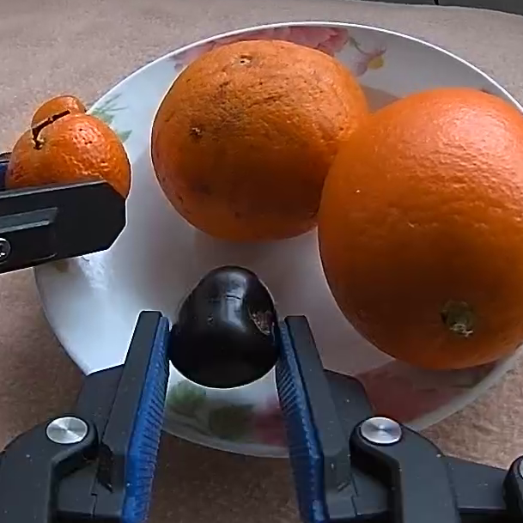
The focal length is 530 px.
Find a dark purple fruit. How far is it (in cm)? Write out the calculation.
Pixel: (224, 329)
Edges: (223, 266), (223, 388)
Span in pixels = 388 - 266 = 122 px
True span ≈ 2.7 cm
Depth = focal length · true span / span in pixels = 530 · 2.7 / 122 = 11.7 cm
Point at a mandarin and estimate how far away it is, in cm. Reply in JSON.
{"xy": [69, 157], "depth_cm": 13.8}
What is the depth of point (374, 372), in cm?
13.0
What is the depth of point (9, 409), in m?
0.15
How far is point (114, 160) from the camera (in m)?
0.14
